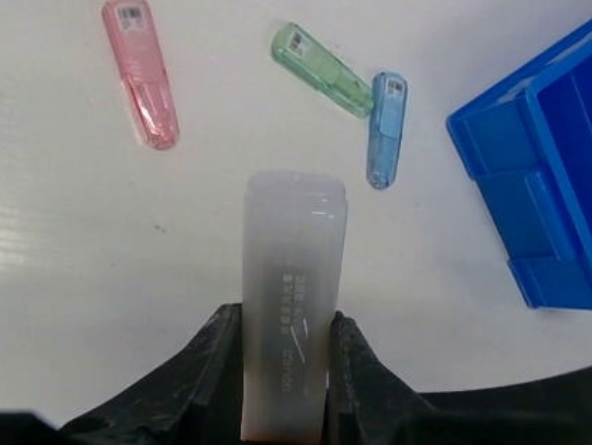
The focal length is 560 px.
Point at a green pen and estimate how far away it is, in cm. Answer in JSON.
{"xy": [298, 51], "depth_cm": 36.7}
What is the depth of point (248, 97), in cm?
36.1
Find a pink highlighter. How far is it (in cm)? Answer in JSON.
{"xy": [128, 17], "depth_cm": 31.0}
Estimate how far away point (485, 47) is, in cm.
47.7
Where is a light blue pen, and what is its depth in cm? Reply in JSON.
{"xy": [385, 126], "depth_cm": 40.4}
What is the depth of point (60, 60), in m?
0.303
